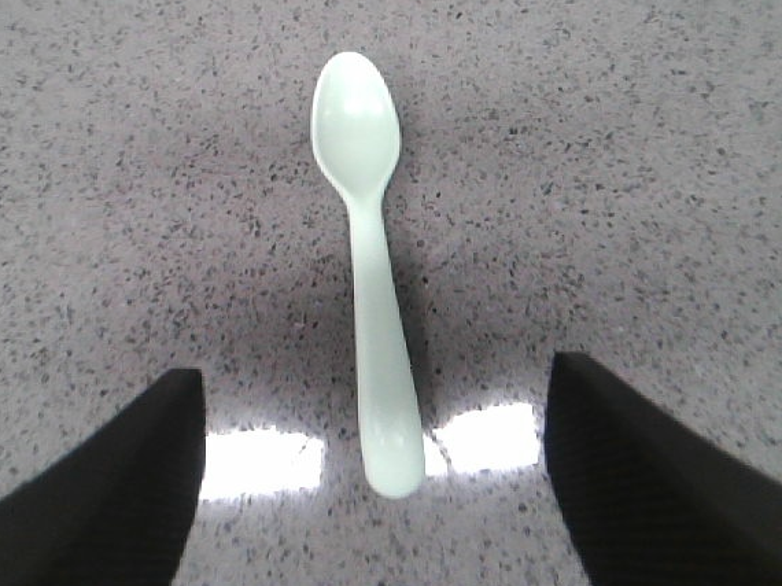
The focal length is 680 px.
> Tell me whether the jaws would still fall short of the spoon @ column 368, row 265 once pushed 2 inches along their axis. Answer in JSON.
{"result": true}
